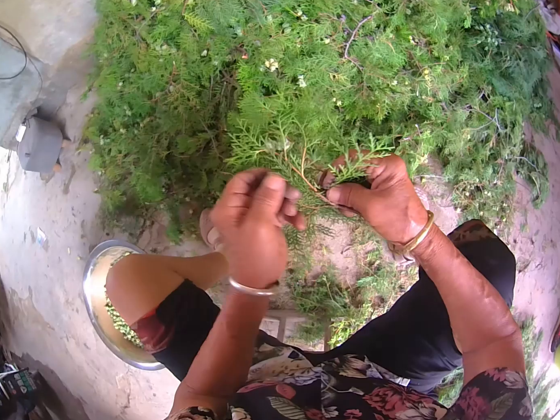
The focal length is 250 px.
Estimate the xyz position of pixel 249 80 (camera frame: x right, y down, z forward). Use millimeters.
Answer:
(-67, -292, 509)

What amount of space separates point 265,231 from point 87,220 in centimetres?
109.1

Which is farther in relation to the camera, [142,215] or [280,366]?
[142,215]

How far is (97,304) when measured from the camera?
72.5 centimetres

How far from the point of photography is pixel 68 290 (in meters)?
0.90

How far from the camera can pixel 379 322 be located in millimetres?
405

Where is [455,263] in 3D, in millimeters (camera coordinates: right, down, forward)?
(179, 56, 205)

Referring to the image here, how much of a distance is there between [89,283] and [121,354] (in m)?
0.29

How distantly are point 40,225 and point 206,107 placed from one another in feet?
4.52

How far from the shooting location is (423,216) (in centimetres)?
21.1

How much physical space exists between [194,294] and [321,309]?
40.1cm

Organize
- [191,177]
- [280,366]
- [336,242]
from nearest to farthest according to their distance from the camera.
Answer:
[280,366], [336,242], [191,177]

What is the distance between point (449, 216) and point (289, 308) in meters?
0.57

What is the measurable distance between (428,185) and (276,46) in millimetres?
576

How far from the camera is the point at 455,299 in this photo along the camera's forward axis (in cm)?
21.2

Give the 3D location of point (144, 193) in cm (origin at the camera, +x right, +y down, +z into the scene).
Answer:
(-42.4, -4.9, 70.1)

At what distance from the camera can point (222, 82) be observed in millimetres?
542

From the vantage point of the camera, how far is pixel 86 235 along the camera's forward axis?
89.1 centimetres

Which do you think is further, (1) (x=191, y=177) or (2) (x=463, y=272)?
(1) (x=191, y=177)

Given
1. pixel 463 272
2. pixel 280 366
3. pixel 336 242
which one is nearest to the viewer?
pixel 463 272

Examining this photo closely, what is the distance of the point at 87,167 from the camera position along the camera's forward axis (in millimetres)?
921

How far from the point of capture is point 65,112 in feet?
3.17

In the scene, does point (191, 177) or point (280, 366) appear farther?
point (191, 177)
